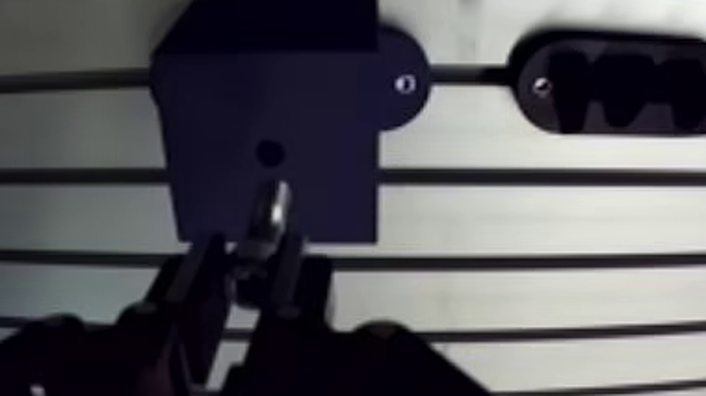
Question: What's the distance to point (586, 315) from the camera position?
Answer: around 36.8 cm

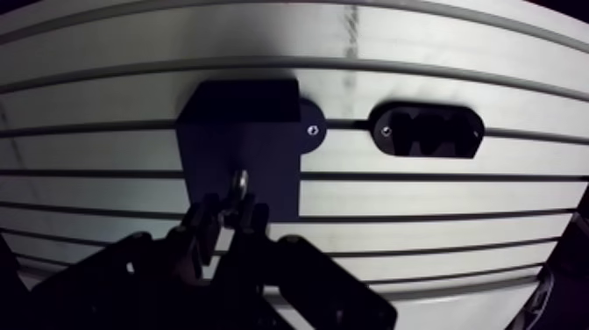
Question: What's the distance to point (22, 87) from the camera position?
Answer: around 24.3 cm

